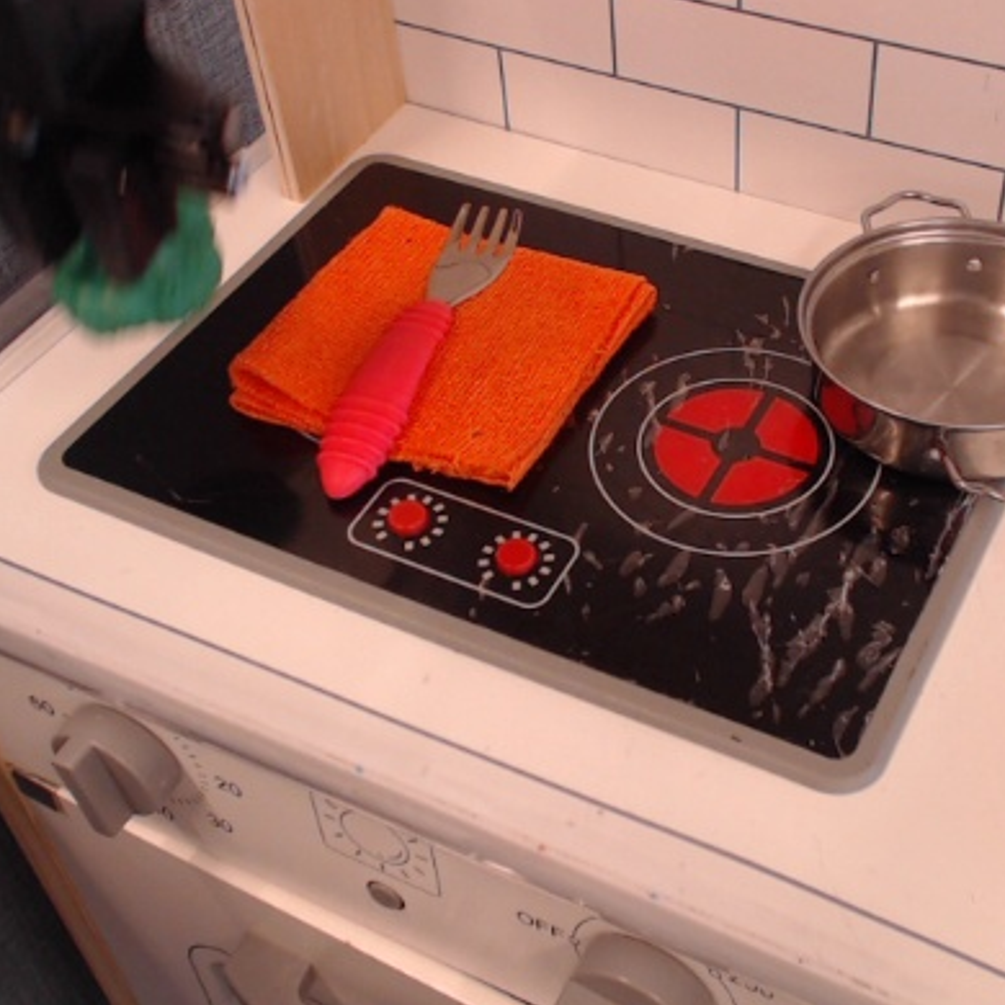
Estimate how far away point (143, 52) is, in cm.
40.5
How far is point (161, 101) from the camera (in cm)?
39.4
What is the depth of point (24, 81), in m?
0.388
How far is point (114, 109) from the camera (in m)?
0.392
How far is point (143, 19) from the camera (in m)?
0.413
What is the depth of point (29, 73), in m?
0.385
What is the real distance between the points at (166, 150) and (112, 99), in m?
0.020
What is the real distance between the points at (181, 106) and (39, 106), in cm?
3.6
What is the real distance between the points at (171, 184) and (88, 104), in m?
0.029
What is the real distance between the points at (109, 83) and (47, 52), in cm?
2.0
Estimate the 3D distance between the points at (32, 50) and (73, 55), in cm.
1.3
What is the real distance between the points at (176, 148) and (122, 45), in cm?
2.9
